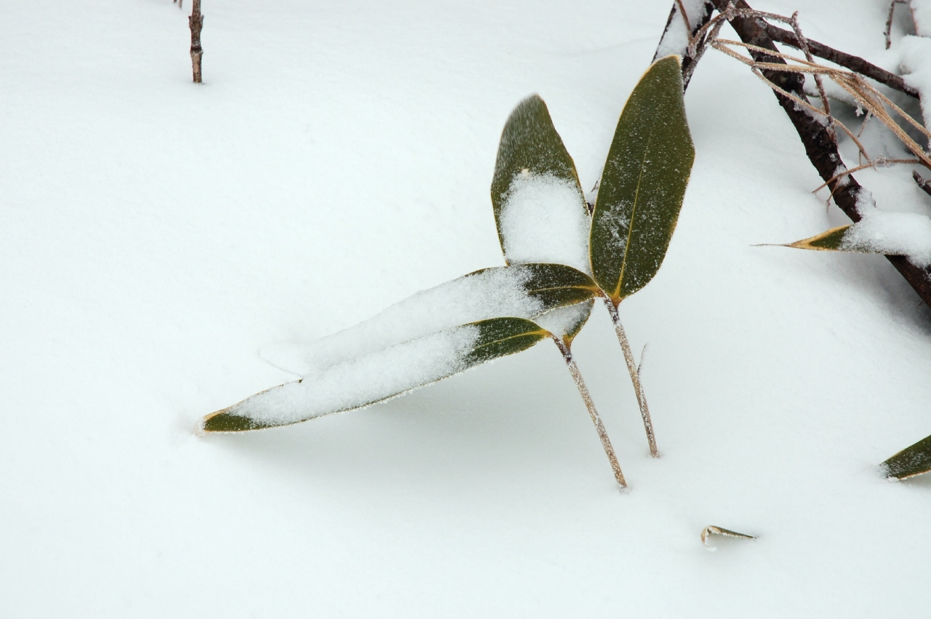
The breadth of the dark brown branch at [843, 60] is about 0.3 in.
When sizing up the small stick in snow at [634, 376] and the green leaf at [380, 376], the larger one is the green leaf.
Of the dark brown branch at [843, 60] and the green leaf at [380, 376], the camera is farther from the dark brown branch.
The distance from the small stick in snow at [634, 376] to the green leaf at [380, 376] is 4.9 in.
